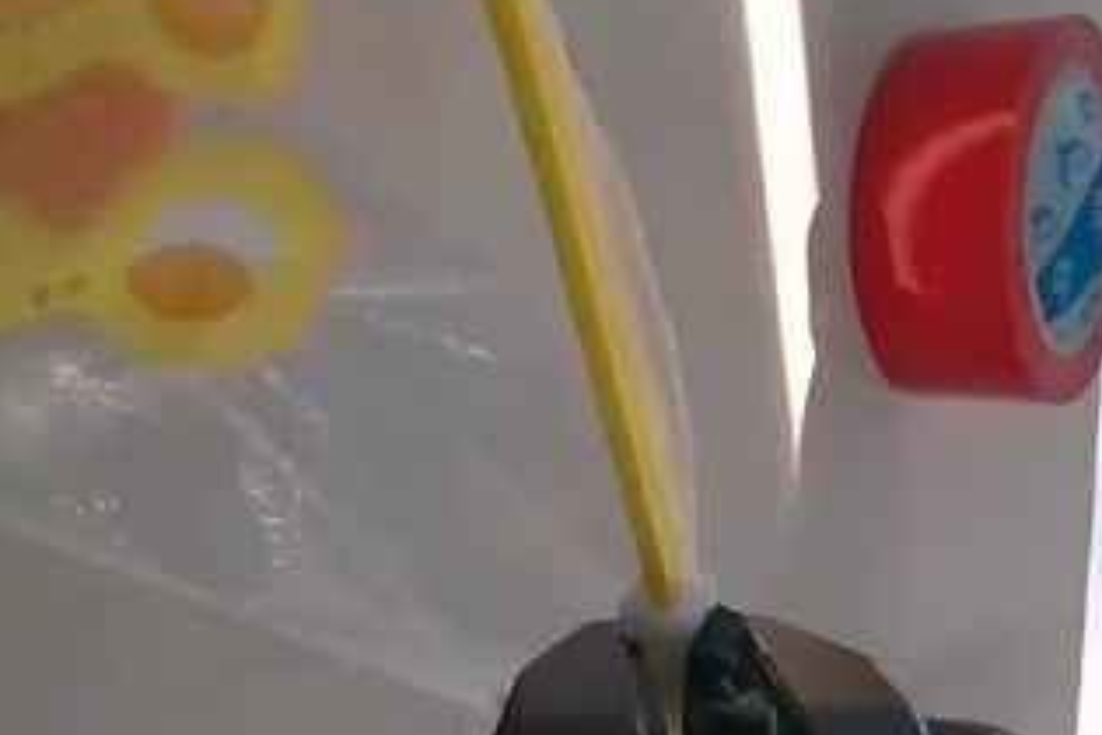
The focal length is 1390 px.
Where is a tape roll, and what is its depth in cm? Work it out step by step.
Location: (991, 152)
Edges: (991, 29), (991, 393)
Apparent size = 393 − 29 = 364 px
Actual size ≈ 10.5 cm
Depth = focal length × actual size / apparent size = 1390 × 10.5 / 364 = 40.1 cm
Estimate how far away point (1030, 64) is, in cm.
38.5
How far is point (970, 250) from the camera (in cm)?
38.0
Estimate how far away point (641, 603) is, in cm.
10.0
